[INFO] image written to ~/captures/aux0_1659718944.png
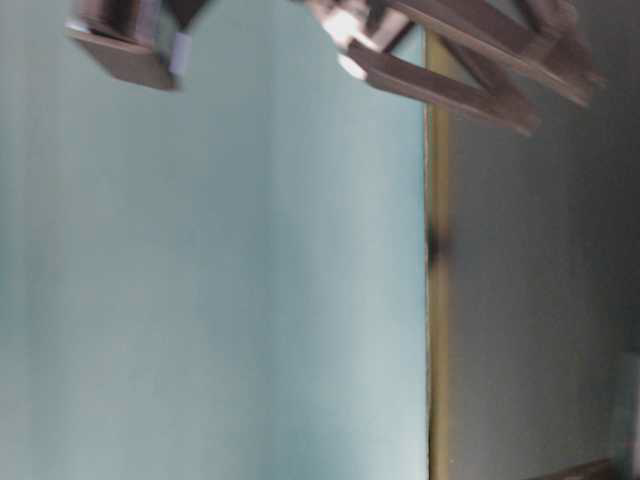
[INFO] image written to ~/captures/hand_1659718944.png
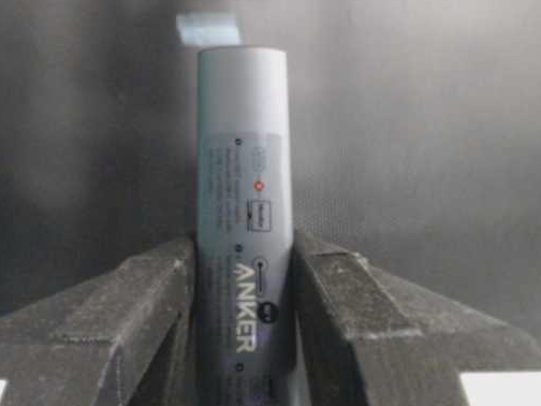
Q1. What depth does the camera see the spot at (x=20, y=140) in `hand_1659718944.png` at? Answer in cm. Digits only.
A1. 16.2

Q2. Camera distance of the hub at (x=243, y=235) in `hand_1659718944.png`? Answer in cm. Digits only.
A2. 13.9

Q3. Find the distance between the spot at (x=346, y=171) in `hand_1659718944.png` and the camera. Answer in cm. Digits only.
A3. 17.6

